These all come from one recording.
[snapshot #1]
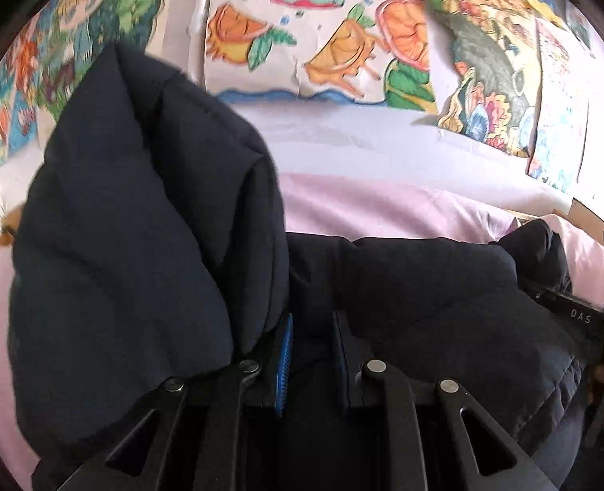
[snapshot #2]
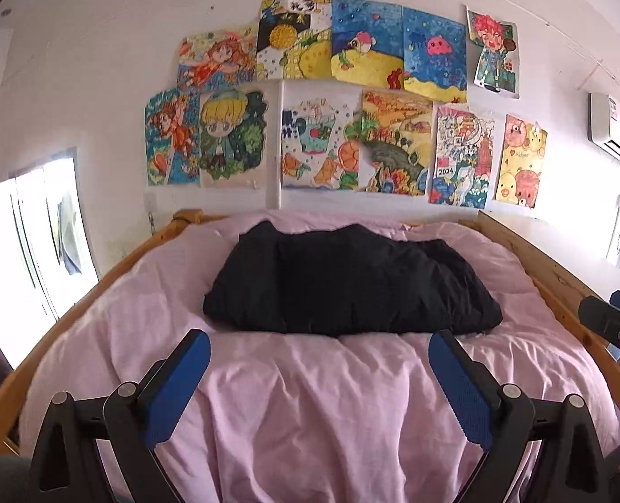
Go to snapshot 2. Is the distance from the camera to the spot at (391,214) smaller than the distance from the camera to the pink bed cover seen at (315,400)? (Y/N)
N
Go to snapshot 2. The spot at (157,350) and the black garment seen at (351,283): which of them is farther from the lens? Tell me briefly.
The black garment seen at (351,283) is deeper.
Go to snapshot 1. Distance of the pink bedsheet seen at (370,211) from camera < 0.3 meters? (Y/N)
Y
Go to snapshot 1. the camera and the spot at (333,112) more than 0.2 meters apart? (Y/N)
Y
